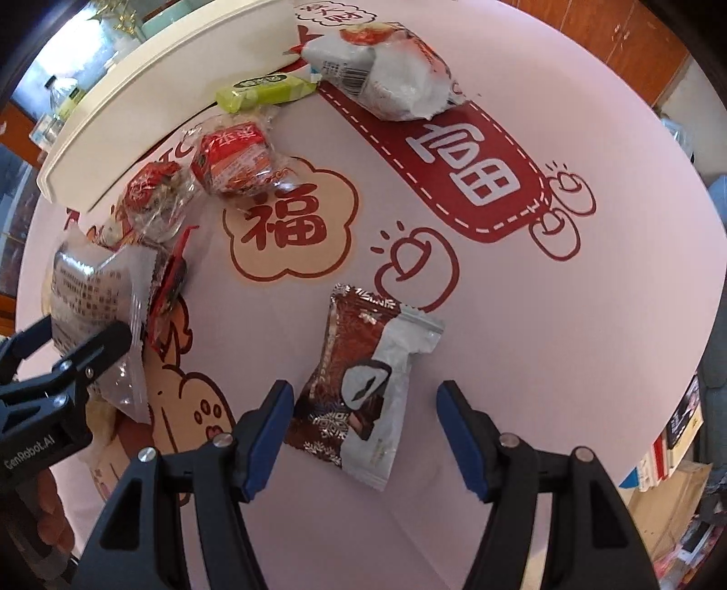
> depth from camera for the brown-and-white snack packet near (364, 386)
Approximately 10.8 cm.
> depth from camera for pixel (343, 222)
Approximately 14.1 cm.
> depth from camera for pixel (160, 333)
Approximately 13.8 cm.
